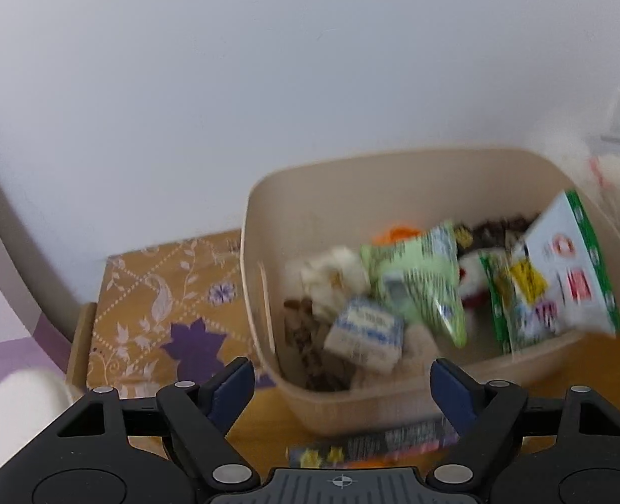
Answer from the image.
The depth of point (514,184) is 13.3 inches.
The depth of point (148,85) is 11.6 inches.
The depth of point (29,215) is 14.4 inches.
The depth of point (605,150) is 14.8 inches.
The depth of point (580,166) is 14.8 inches.
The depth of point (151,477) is 2.2 inches.
